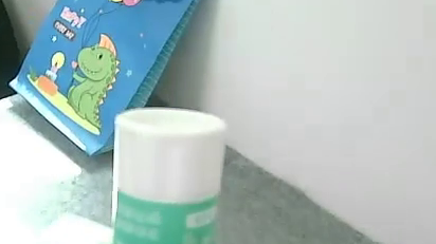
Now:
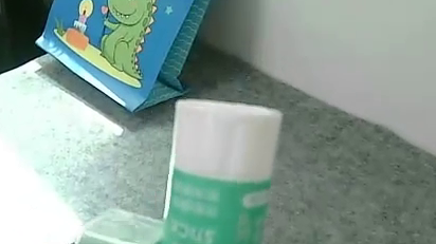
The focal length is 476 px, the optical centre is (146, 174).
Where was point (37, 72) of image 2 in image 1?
[8, 110]
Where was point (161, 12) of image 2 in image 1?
[122, 73]
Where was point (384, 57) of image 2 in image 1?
[299, 132]
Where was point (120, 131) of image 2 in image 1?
[78, 171]
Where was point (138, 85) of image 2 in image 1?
[97, 132]
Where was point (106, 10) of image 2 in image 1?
[75, 64]
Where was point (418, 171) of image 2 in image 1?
[319, 226]
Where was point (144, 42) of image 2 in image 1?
[106, 97]
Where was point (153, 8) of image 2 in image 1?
[116, 70]
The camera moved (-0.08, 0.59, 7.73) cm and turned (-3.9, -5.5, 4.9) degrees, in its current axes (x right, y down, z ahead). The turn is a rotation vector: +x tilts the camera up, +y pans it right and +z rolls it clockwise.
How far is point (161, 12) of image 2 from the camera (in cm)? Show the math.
Same point in image 1: (122, 73)
Lens distortion: small
Without the rotation = (122, 73) rotated by (3.9, 5.5, -4.9) degrees = (158, 39)
Parallax in y = 39 - 12 = 27 px
Pixels from centre = 39 - 174 = -135 px
Depth = (focal length * move down - pixels from centre * move ahead) / parallax = (476 * 0.59 - (-135) * 7.73) / 27 = (280.84 - (-1043.55)) / 27 = 1324.39 / 27 = 49.1 cm
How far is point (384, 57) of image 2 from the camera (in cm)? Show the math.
Same point in image 1: (299, 132)
Lens distortion: small
Without the rotation = (299, 132) rotated by (3.9, 5.5, -4.9) degrees = (347, 81)
Parallax in x = 347 - 384 = -37 px
Pixels from centre = 347 - 146 = 201 px
Depth = (focal length * move right - pixels from centre * move ahead) / parallax = (476 * (-0.08) - 201 * 7.73) / (-37) = (-38.08 - 1553.73) / (-37) = -1591.81 / (-37) = 43.0 cm
